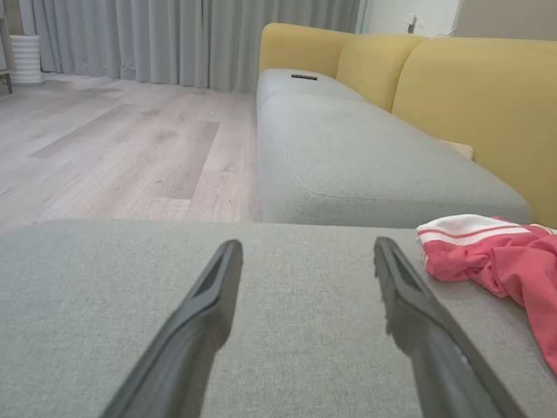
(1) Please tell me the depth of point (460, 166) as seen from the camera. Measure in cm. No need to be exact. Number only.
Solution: 79
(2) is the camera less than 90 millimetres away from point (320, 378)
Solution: Nope
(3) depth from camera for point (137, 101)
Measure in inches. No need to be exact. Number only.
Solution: 104
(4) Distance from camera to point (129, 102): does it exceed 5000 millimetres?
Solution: Nope
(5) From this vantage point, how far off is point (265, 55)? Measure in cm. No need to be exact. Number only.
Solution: 276
